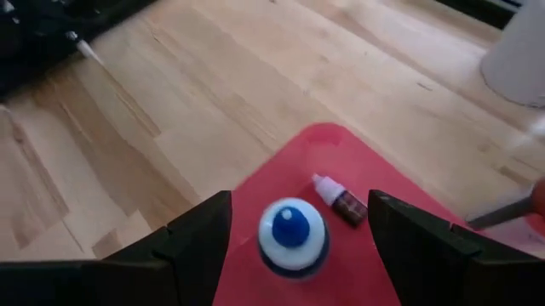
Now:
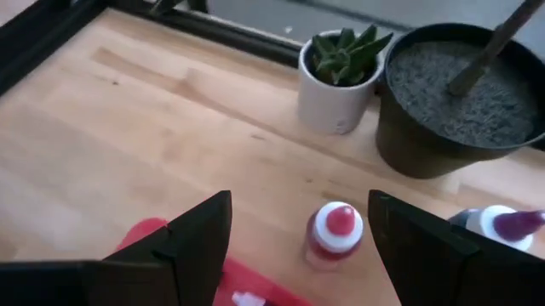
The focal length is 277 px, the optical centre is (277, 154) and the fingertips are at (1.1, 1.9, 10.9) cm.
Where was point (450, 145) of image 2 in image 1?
out of view
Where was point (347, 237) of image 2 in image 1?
out of view
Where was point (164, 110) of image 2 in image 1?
[320, 36]
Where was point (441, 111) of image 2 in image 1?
out of view
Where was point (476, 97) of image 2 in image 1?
out of view
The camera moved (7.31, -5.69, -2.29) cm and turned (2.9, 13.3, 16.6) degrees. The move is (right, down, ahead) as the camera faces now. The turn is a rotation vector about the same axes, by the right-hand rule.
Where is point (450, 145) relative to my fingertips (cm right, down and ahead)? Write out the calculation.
Match in image 1: out of view, so can't triangulate
Estimated depth ≈ 18.4 cm
Right of the camera = (x - centre x) · depth / focal length = (450 - 277) · 18.4 / 277 = 11.5 cm
Down from the camera = (y - centre y) · depth / focal length = (145 - 154) · 18.4 / 277 = -0.6 cm
From the fingertips = (right, down, depth) - fingertips = (11.5, -0.6, 18.4) - (1.1, 1.9, 10.9) = (10.4, -2.5, 7.5) cm
If I closed now, would that point be between the fingertips? no
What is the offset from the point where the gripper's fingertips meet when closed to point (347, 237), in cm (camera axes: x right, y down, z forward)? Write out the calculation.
Match in image 1: out of view, so can't triangulate
Estimated depth ≈ 15.1 cm
Right of the camera = (x - centre x) · depth / focal length = (347 - 277) · 15.1 / 277 = 3.8 cm
Down from the camera = (y - centre y) · depth / focal length = (237 - 154) · 15.1 / 277 = 4.5 cm
From the fingertips = (right, down, depth) - fingertips = (3.8, 4.5, 15.1) - (1.1, 1.9, 10.9) = (2.7, 2.6, 4.2) cm
If I closed now, would that point be between the fingertips? no
